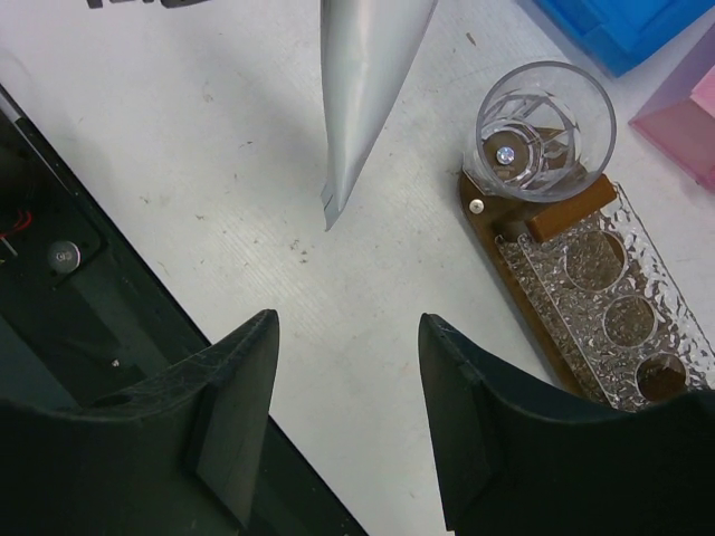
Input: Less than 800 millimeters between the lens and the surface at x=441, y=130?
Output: Yes.
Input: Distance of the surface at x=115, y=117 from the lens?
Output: Approximately 386 millimeters.
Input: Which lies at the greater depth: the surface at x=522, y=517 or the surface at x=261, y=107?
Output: The farther one is the surface at x=261, y=107.
